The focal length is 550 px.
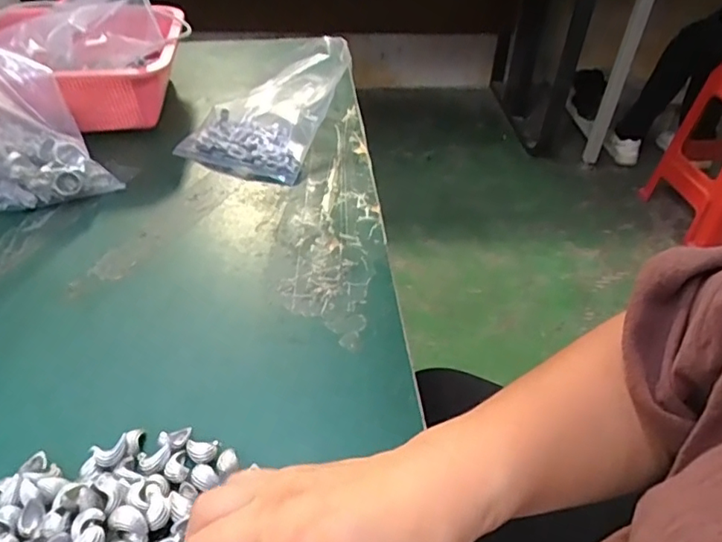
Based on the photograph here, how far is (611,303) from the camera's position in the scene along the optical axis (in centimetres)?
154.9

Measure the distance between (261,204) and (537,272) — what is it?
1211 millimetres

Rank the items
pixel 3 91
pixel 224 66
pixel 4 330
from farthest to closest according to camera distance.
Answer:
pixel 224 66 → pixel 3 91 → pixel 4 330

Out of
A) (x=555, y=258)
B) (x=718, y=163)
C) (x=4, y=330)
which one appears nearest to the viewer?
(x=4, y=330)

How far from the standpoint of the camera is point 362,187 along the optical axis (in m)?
0.539

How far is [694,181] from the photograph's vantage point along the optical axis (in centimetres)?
165.9

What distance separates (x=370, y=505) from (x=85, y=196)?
0.432 metres

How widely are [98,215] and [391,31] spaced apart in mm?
1760

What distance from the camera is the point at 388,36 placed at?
204.3cm

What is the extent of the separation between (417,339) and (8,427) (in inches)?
42.33

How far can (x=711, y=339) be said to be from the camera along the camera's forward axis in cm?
24.4

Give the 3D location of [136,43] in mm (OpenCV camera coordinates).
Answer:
(-239, -243, 588)

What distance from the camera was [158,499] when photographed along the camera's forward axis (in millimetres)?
285

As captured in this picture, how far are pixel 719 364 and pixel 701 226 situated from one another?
1722mm

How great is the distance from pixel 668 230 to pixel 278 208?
1711mm

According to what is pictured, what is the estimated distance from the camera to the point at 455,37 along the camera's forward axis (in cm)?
200.4

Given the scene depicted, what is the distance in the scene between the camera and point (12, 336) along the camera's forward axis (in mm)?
395

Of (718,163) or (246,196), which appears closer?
(246,196)

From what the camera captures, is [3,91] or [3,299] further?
[3,91]

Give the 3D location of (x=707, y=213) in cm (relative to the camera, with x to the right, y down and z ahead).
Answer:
(106.9, -17.8, 170.1)

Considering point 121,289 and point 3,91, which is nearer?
point 121,289

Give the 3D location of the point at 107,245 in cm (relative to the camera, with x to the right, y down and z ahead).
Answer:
(-21.6, -2.2, 46.9)

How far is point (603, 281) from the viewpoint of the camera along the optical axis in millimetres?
1577
